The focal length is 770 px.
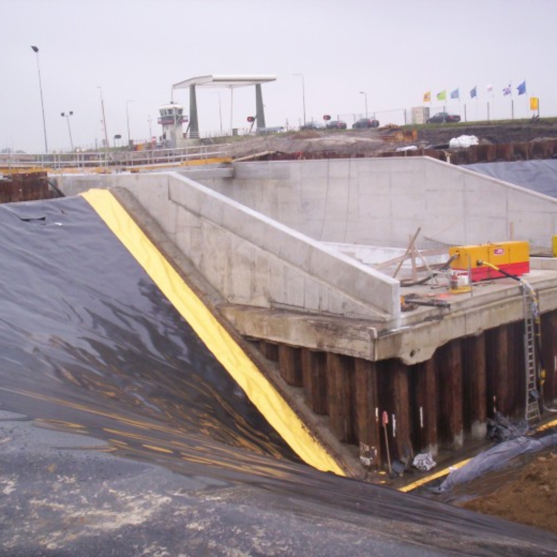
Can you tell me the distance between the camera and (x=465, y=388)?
1283 cm

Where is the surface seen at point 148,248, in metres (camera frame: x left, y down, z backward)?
(2.56, -0.60, -15.09)

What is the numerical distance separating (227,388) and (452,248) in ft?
16.8

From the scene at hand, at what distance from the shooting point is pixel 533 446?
11664mm

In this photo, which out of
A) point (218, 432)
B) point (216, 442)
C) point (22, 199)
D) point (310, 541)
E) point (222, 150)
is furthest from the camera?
point (222, 150)

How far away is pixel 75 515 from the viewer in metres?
4.46

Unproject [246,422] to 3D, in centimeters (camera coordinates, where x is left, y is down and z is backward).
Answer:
(48, 212, -1127)

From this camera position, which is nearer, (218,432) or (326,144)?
(218,432)

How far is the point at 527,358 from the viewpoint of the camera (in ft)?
43.5

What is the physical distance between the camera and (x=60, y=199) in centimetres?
1659

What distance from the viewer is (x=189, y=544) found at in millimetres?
4141

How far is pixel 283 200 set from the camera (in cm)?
2212

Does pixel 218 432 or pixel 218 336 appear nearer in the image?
pixel 218 432

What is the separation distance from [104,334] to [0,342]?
207 centimetres

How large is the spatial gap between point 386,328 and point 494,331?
2.89 m

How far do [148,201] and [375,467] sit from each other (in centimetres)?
774

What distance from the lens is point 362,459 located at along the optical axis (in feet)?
37.0

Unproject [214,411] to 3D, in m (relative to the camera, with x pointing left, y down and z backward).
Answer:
(0.92, 1.91, -10.98)

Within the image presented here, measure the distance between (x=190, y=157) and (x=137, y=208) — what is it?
23825 mm

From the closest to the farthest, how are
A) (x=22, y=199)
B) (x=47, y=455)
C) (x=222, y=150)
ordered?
(x=47, y=455) → (x=22, y=199) → (x=222, y=150)

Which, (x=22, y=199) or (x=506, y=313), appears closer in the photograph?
(x=506, y=313)

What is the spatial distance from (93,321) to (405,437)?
5.30m

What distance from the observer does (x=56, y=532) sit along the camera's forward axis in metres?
4.24
